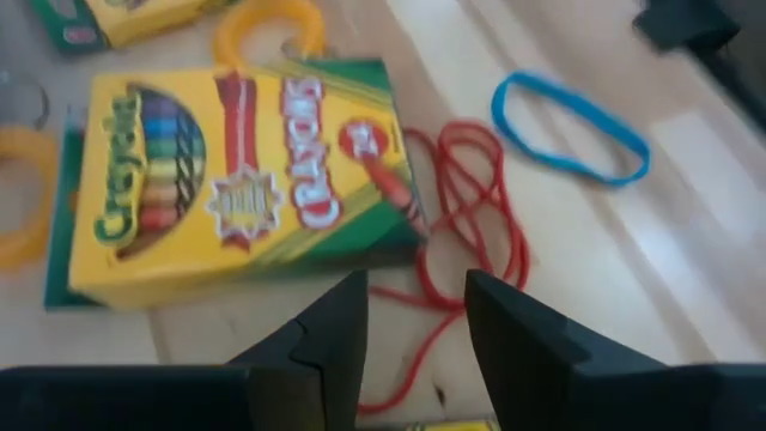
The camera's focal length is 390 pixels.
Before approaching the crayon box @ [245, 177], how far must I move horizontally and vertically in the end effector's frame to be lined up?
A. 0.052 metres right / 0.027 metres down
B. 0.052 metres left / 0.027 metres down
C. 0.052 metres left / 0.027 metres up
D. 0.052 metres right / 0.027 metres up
C
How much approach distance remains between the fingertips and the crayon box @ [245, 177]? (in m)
0.017 metres
